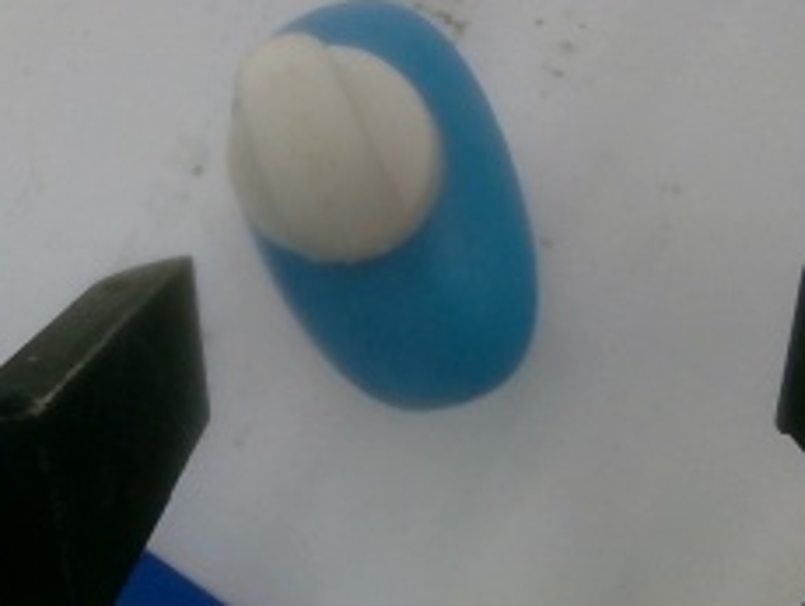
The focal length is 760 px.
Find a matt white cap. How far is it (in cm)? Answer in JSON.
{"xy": [337, 152], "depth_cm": 11.0}
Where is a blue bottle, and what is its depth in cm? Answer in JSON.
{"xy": [428, 292], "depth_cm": 13.5}
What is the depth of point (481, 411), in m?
0.303
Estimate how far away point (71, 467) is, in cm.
7.3
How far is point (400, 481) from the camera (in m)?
0.308
